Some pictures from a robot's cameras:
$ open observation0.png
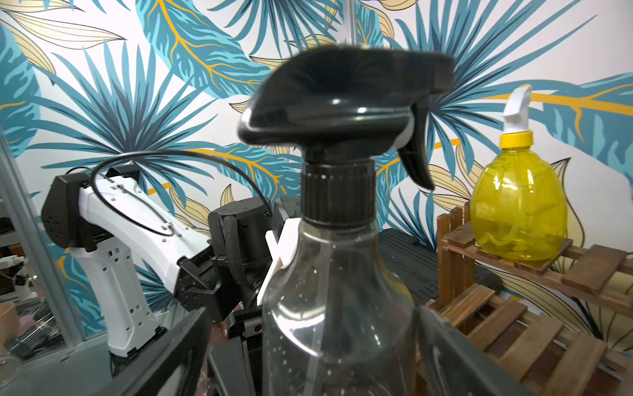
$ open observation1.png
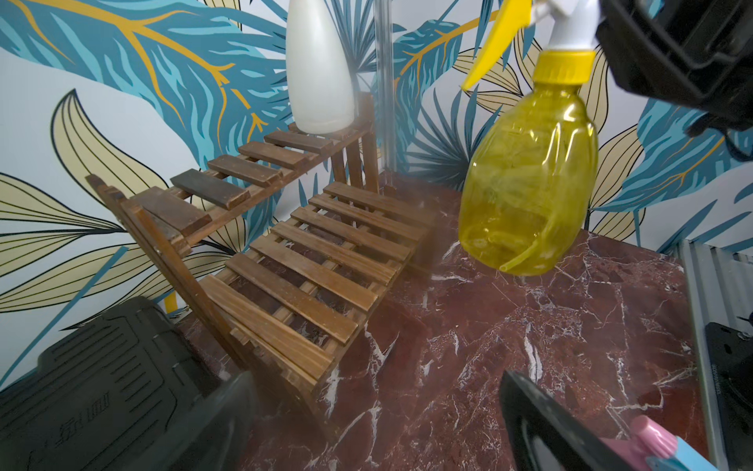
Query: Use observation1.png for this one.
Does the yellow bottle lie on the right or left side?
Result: Right.
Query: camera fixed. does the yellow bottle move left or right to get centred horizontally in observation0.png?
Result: Left.
